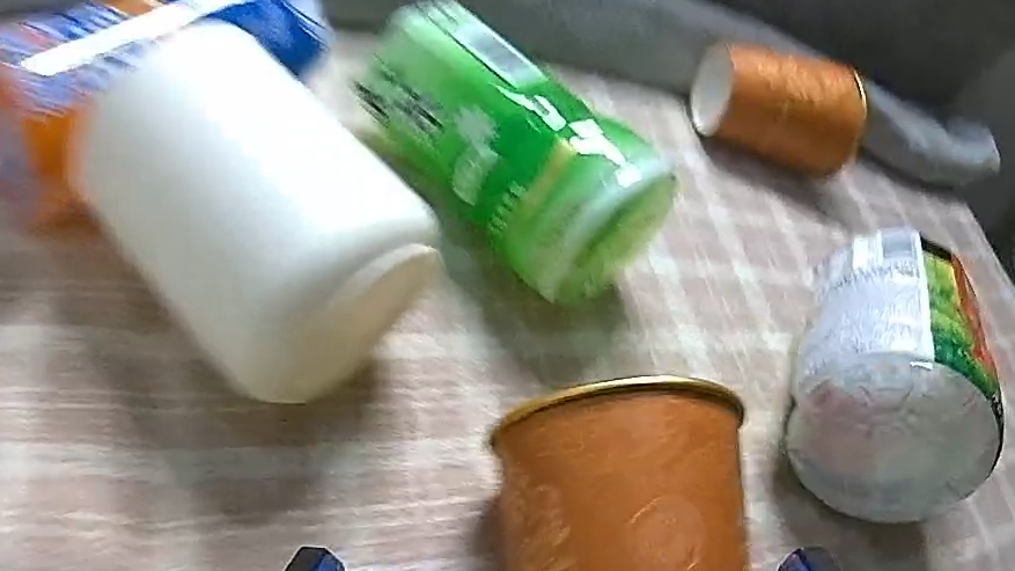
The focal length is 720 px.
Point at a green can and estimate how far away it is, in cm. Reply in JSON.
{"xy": [566, 192], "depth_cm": 21.8}
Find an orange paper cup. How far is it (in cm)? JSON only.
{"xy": [618, 480], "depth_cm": 15.7}
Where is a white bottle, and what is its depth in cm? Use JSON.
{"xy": [284, 244], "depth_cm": 15.1}
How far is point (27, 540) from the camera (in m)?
0.14
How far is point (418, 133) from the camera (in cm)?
24.0
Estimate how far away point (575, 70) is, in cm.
36.4
